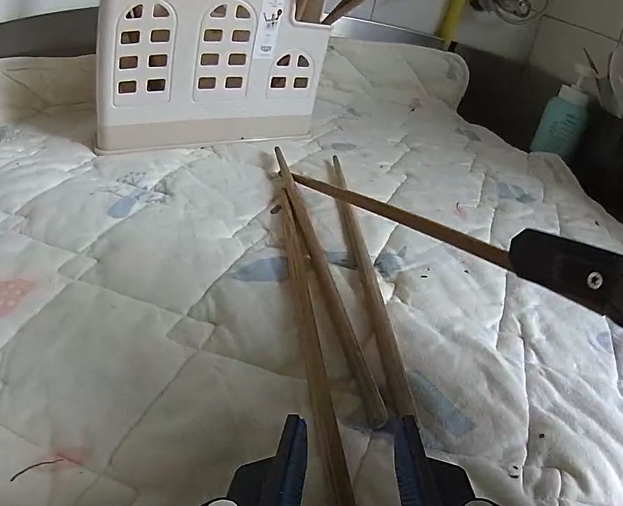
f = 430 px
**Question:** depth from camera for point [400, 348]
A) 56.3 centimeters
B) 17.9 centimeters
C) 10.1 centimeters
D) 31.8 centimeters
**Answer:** B)

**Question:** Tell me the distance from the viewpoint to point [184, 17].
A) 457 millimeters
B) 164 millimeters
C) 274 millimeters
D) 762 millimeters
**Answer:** C)

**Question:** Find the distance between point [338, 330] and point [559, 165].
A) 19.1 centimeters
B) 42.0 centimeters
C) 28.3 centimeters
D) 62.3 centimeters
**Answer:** B)

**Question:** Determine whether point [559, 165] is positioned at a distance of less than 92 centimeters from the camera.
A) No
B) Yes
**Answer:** B)

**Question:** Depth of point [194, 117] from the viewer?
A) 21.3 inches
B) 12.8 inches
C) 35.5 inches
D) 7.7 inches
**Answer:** B)

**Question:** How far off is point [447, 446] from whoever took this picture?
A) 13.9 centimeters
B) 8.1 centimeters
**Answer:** A)

